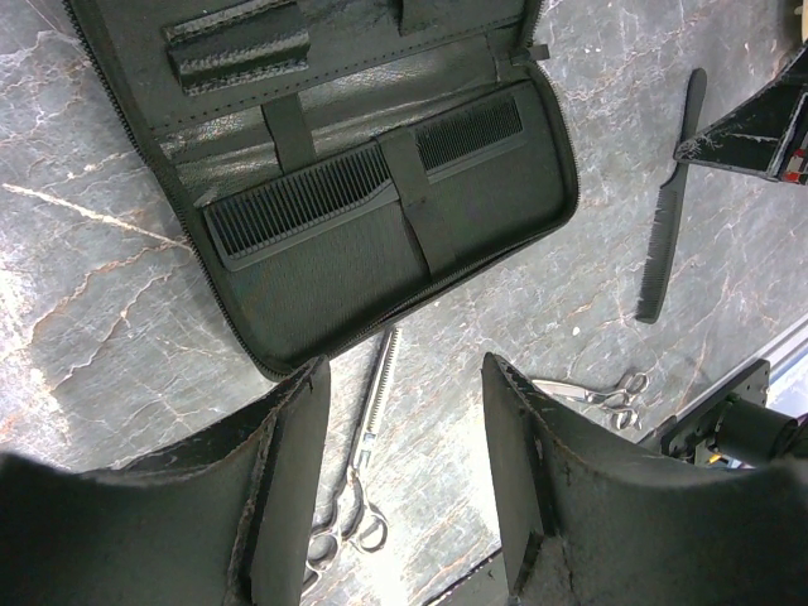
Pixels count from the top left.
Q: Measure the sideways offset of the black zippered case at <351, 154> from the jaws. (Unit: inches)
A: Should be 1.1 inches to the left.
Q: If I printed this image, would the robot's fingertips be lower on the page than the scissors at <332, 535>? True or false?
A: False.
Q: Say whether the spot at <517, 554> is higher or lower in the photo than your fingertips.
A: The spot at <517, 554> is lower in the photo.
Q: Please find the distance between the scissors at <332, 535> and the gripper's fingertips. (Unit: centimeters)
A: Close to 19.4 centimeters.
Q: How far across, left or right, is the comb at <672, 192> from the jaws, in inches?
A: From here, 8.5 inches to the right.
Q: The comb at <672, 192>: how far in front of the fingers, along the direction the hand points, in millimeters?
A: Around 246 millimeters to go.
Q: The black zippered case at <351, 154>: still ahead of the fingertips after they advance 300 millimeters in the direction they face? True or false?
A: False
